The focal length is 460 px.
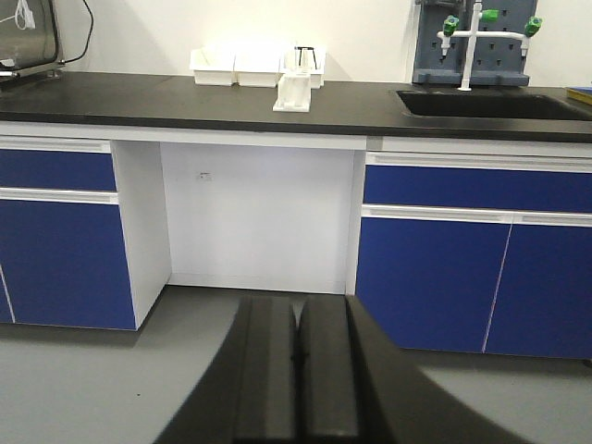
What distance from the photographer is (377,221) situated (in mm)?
1221

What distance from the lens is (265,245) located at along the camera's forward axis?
1.675 metres

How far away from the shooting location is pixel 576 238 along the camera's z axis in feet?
3.940

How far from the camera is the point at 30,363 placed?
1.401 m

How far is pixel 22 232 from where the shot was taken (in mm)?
1321

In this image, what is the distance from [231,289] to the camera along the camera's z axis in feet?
5.864

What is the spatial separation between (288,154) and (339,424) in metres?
1.478

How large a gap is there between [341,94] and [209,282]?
0.853 meters

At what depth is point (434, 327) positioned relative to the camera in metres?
1.329

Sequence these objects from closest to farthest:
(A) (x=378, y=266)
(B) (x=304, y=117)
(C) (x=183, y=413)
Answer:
(C) (x=183, y=413) < (B) (x=304, y=117) < (A) (x=378, y=266)

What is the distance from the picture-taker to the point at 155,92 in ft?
4.812

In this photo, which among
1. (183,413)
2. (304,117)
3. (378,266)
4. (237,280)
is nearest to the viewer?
(183,413)

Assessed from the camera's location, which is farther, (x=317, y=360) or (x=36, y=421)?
(x=36, y=421)

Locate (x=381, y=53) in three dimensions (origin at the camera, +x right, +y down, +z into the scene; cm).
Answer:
(32.7, -58.2, 174.4)

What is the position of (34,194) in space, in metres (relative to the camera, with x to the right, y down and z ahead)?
(-0.717, -0.032, 1.272)

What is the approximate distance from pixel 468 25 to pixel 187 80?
1.038 meters

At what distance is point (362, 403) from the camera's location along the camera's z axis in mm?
79

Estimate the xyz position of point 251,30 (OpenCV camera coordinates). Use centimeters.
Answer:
(-16.7, -66.7, 174.7)

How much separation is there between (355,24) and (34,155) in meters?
1.170

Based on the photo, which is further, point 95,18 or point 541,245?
point 95,18

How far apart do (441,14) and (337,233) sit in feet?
2.851

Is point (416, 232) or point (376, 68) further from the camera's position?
point (376, 68)

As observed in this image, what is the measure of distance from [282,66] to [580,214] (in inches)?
39.88
